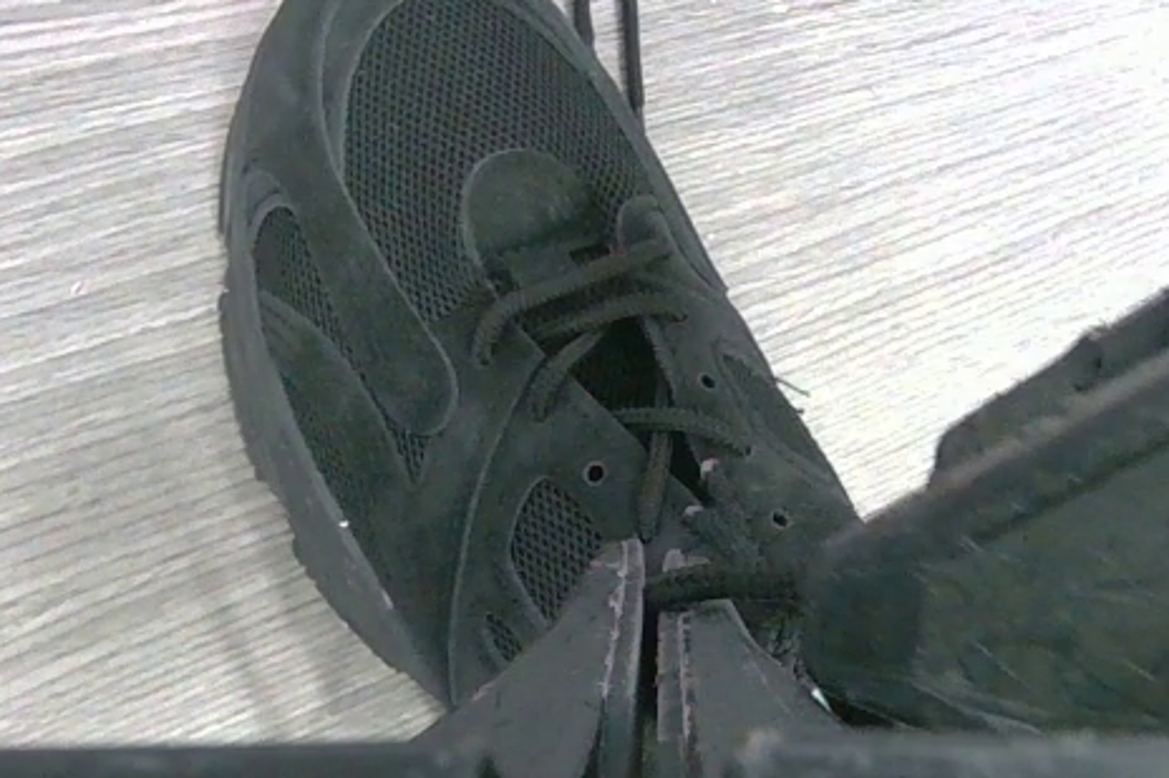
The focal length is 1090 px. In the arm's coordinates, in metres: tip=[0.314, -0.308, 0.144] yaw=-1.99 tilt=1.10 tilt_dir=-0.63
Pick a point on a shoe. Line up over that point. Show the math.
Shoe: pixel (512, 406)
Where the gripper would land: (641, 575)
Error right in the image ≈ -0.005 m
Error up in the image ≈ 0.034 m
Image right, in the arm's axes = (cos(yaw), sin(yaw)) = (cos(-1.99), sin(-1.99)) = (-0.407, -0.913)
Image up, in the arm's axes = (-sin(yaw), cos(yaw)) = (0.913, -0.407)
Move = error right * image right + error up * image up = -0.005 * (-0.407, -0.913) + 0.034 * (0.913, -0.407) = (0.033, -0.009) m
Target = tip + move = (0.314, -0.308) + (0.033, -0.009) = (0.347, -0.317) m
Distance to move = sqrt(0.033^2 + (-0.009)^2) = 0.034 m
Lined up before moving (within 0.02 m)? 0.034 >= 0.02, so no
